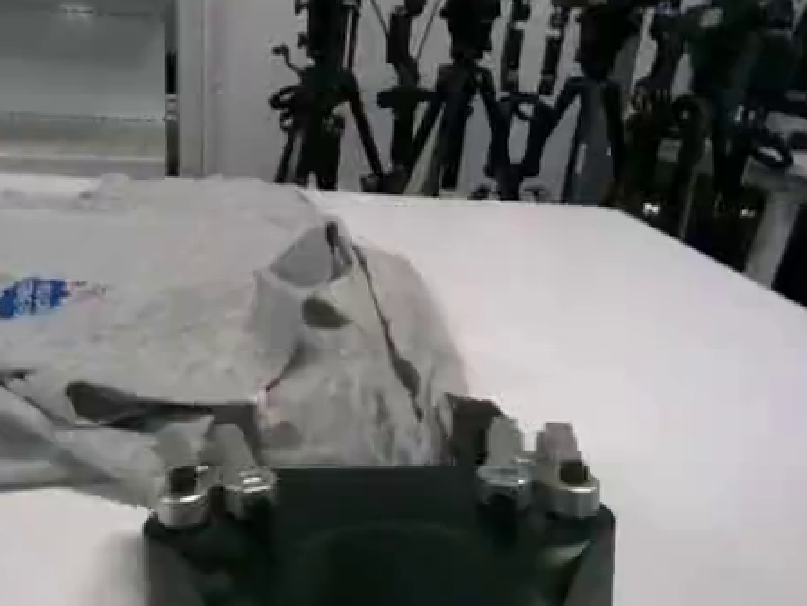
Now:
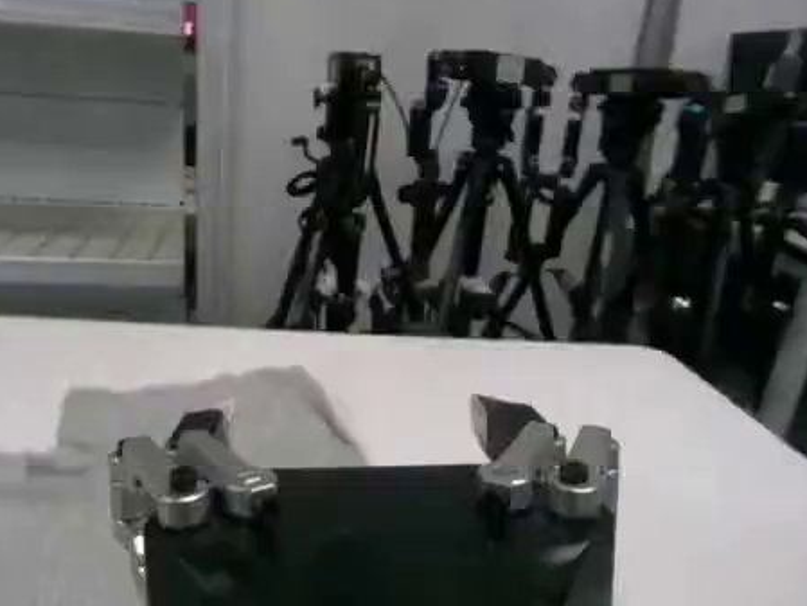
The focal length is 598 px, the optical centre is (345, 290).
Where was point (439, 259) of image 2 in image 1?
[420, 169]
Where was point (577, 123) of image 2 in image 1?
[557, 40]
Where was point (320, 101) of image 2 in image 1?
[301, 8]
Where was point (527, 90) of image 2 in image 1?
[506, 0]
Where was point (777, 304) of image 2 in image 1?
[745, 213]
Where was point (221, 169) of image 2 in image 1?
[204, 84]
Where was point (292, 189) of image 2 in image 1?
[275, 103]
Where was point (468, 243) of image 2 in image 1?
[447, 155]
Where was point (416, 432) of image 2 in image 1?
[382, 250]
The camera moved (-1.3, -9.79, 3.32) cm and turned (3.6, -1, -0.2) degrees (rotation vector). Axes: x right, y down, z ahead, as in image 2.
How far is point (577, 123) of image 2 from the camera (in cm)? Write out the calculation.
Match in image 1: (557, 40)
Lens distortion: small
Corrected for the turn = (557, 40) rotated by (-3.6, 1, 0.2) degrees = (564, 82)
Disparity in y = 82 - 123 = -41 px
Pixels from centre = 82 - 290 = -208 px
Depth = (focal length * move down - pixels from centre * move ahead) / disparity = (598 * (-9.79) - (-208) * 3.32) / (-41) = (-5854.42 - (-690.56)) / (-41) = -5163.86 / (-41) = 125.9 cm
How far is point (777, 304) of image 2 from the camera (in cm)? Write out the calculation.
Match in image 1: (745, 213)
Lens distortion: small
Corrected for the turn = (745, 213) rotated by (-3.6, 1, 0.2) degrees = (758, 252)
Disparity in y = 252 - 304 = -52 px
Pixels from centre = 252 - 290 = -38 px
Depth = (focal length * move down - pixels from centre * move ahead) / disparity = (598 * (-9.79) - (-38) * 3.32) / (-52) = (-5854.42 - (-126.16)) / (-52) = -5728.26 / (-52) = 110.2 cm
